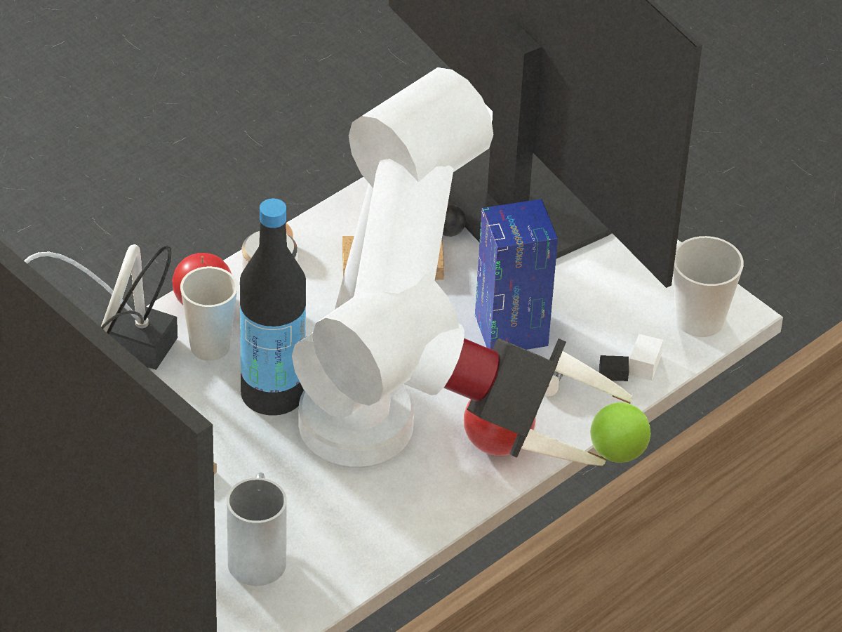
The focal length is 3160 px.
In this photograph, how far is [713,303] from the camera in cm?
378.1

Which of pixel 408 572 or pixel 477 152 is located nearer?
pixel 477 152

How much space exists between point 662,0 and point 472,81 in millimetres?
1476

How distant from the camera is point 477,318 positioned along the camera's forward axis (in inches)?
150.89

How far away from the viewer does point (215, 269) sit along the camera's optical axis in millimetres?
3743

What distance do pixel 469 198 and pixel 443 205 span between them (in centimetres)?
71.0

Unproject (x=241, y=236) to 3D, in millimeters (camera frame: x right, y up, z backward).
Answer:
(-282, 125, -4938)

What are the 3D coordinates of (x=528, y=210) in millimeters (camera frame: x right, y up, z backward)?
(126, 124, -3716)

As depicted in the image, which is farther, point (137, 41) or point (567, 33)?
point (137, 41)

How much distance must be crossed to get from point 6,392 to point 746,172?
6.511 ft

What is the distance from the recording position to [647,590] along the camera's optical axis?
3.30 m

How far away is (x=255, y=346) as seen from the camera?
3.64 m

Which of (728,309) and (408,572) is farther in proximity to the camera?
(728,309)

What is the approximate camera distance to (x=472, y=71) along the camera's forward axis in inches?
155.63

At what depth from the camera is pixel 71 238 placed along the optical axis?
4.92 metres

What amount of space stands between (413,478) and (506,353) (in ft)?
1.46

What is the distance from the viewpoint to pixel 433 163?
3257 millimetres
